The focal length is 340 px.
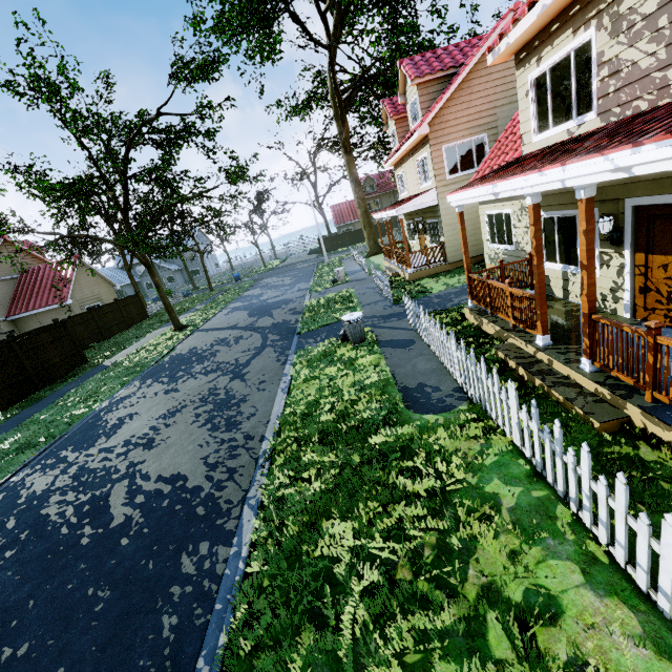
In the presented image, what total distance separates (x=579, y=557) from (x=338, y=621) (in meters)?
2.47

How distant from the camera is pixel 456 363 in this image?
266 inches

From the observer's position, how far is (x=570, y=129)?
680 cm

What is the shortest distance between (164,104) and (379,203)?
43230mm

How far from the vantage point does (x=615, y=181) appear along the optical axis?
6.07 m

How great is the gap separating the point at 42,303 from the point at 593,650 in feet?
114

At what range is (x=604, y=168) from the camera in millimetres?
3834

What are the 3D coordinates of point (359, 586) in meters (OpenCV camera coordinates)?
(0.26, 2.79, 3.75)

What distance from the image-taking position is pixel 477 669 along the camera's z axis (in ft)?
9.29

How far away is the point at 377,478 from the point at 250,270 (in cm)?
5235

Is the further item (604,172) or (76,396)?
(76,396)

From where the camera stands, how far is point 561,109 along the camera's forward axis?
6.97 metres

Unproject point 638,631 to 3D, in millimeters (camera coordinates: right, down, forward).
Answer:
(2361, 2304, 2619)

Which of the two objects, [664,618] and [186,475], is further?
[186,475]

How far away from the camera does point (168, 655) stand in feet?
11.7

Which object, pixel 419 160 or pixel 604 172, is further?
pixel 419 160

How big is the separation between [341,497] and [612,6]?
28.4 feet

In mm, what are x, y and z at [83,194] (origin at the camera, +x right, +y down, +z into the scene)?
(-13681, -7651, 18203)

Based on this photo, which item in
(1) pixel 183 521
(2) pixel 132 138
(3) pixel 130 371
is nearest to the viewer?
(1) pixel 183 521

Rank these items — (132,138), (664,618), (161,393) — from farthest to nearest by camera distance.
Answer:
1. (132,138)
2. (161,393)
3. (664,618)

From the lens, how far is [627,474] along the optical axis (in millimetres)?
3893

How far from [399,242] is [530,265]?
15137mm

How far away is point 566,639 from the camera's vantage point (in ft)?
9.03
